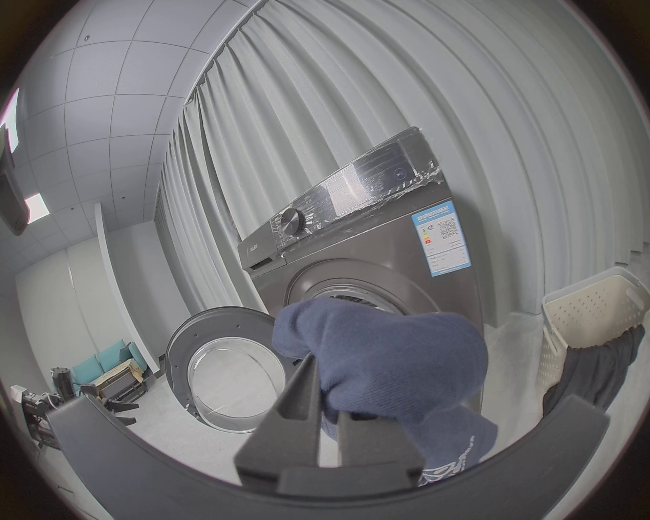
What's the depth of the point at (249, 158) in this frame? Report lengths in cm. The depth is 104.3 cm.
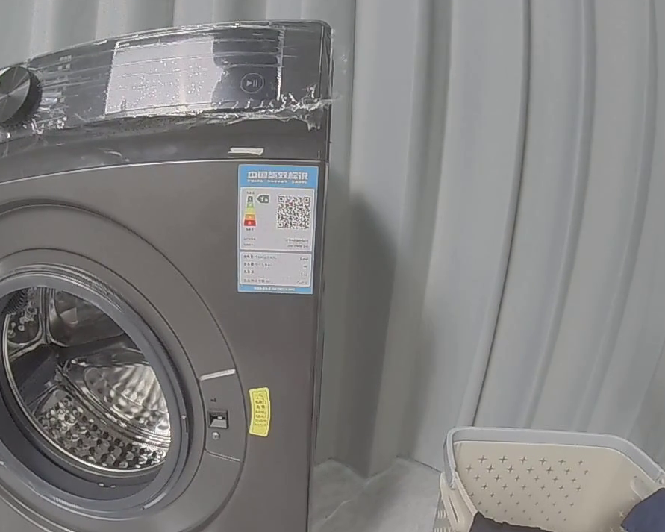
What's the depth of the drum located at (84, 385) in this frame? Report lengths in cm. The depth is 65.5 cm.
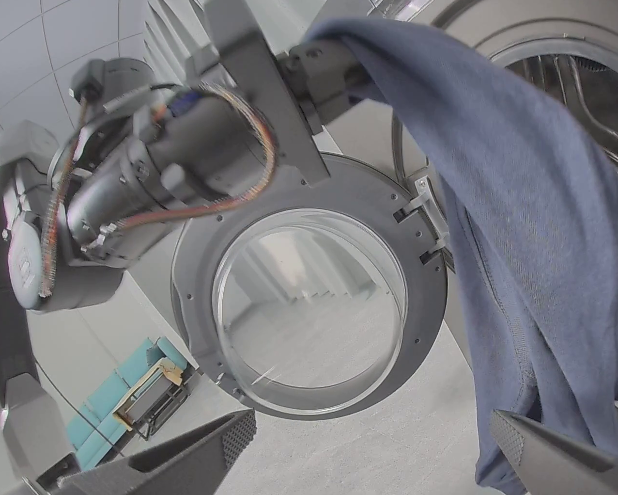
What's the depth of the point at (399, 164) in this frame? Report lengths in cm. The depth is 37.6 cm.
